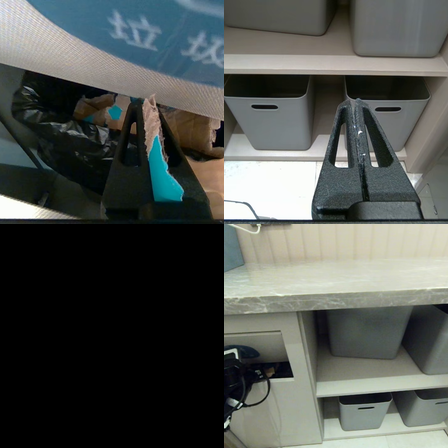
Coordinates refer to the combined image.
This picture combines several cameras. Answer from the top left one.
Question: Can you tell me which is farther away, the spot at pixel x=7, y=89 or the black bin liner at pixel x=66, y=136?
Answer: The spot at pixel x=7, y=89 is deeper.

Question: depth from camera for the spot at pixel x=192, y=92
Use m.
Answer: 0.120 metres.

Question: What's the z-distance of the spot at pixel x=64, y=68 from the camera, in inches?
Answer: It's about 5.9 inches away.

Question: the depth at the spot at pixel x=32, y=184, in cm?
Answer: Maybe 50.9 centimetres.

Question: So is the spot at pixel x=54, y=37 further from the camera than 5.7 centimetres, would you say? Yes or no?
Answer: Yes

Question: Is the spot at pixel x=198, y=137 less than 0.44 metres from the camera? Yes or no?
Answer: Yes

